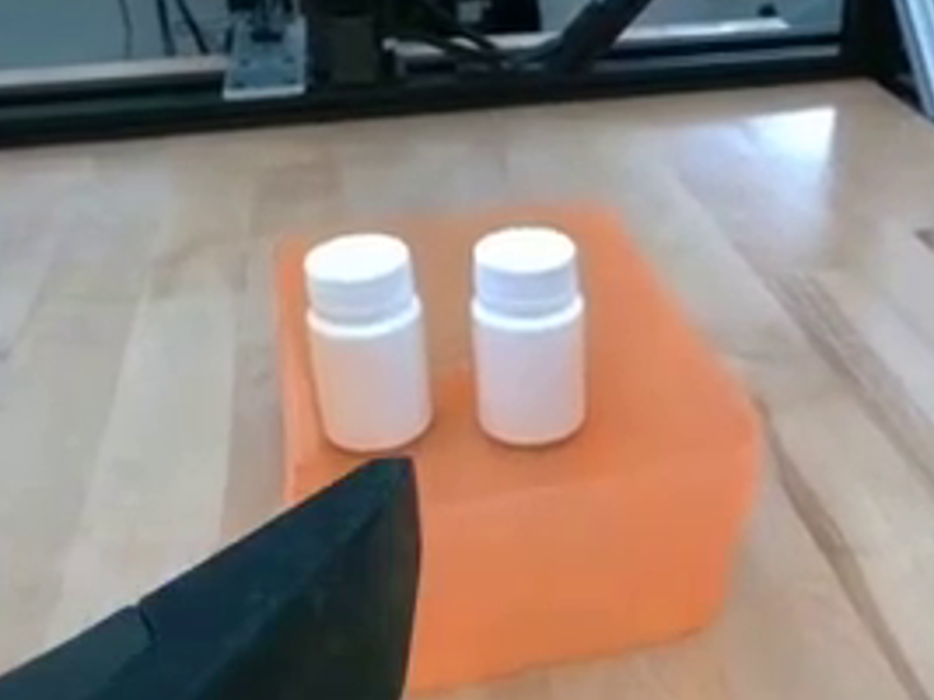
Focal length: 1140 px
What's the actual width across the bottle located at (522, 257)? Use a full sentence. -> Edge to edge, the bottle located at (522, 257) spans 3.7 cm.
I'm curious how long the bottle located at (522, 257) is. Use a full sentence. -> The actual length of the bottle located at (522, 257) is close to 7.6 cm.
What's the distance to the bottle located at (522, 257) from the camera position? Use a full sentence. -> The range from the camera to the bottle located at (522, 257) is 38.4 cm.
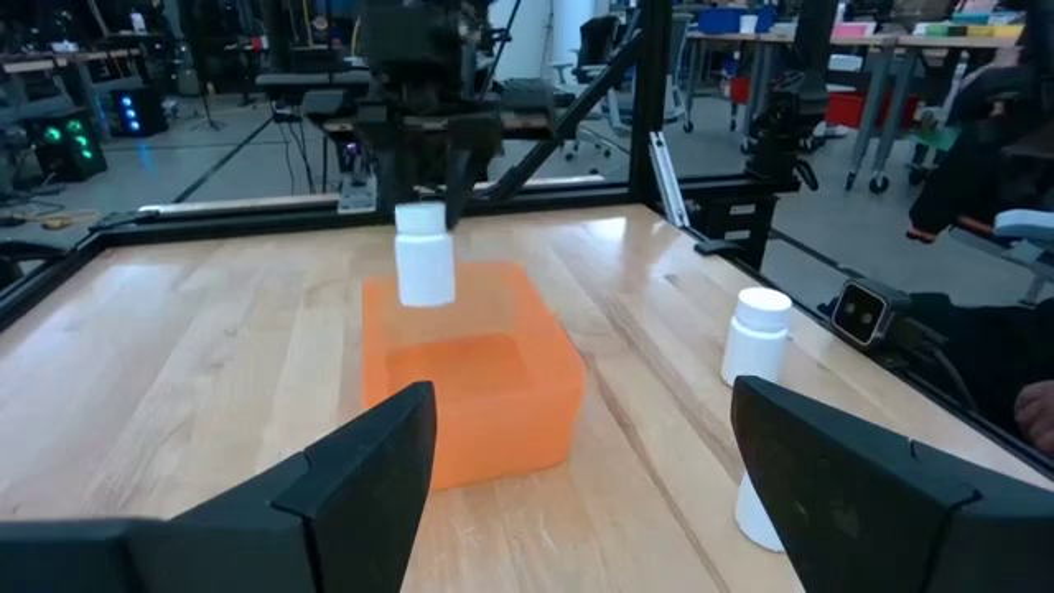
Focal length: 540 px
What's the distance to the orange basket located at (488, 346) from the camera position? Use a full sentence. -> The range from the camera to the orange basket located at (488, 346) is 44.7 cm.
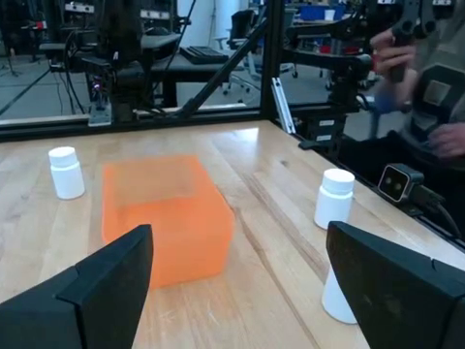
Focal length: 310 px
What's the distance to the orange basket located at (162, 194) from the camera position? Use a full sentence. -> The range from the camera to the orange basket located at (162, 194) is 44.8 cm.
